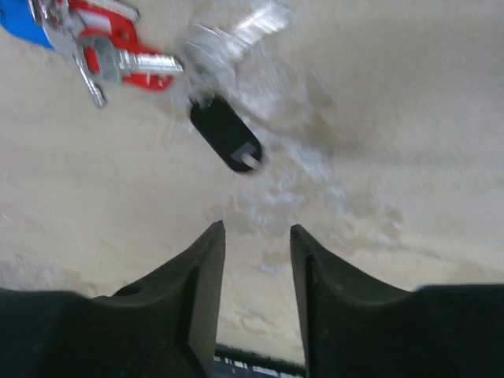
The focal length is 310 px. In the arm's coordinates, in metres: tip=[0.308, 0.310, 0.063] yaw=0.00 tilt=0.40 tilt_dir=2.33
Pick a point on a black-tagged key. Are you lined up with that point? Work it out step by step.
Black-tagged key: pixel (214, 118)
Spot straight below the gripper: (275, 181)
Gap right in the image ≈ -0.030 m
Gap up in the image ≈ 0.039 m
Image right, in the arm's axes = (cos(yaw), sin(yaw)) = (cos(0.00), sin(0.00)) = (1.000, 0.000)
Image up, in the arm's axes = (-sin(yaw), cos(yaw)) = (0.000, 1.000)
Move = gap right · image right + gap up · image up = -0.030 · (1.000, 0.000) + 0.039 · (0.000, 1.000) = (-0.030, 0.039) m
Target = tip + move = (0.308, 0.310) + (-0.030, 0.039) = (0.278, 0.349) m
Distance to move = √((-0.030)² + 0.039²) = 0.049 m
Lined up (within 0.02 m)? 0.049 ≥ 0.02, so no
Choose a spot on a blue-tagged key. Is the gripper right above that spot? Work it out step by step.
Blue-tagged key: pixel (24, 21)
Spot straight below the gripper: (275, 181)
Gap right in the image ≈ -0.129 m
Gap up in the image ≈ 0.082 m
Image right, in the arm's axes = (cos(yaw), sin(yaw)) = (cos(0.00), sin(0.00)) = (1.000, 0.000)
Image up, in the arm's axes = (-sin(yaw), cos(yaw)) = (0.000, 1.000)
Move = gap right · image right + gap up · image up = -0.129 · (1.000, 0.000) + 0.082 · (0.000, 1.000) = (-0.129, 0.082) m
Target = tip + move = (0.308, 0.310) + (-0.129, 0.082) = (0.179, 0.392) m
Distance to move = √((-0.129)² + 0.082²) = 0.153 m
Lined up (within 0.02 m)? 0.153 ≥ 0.02, so no
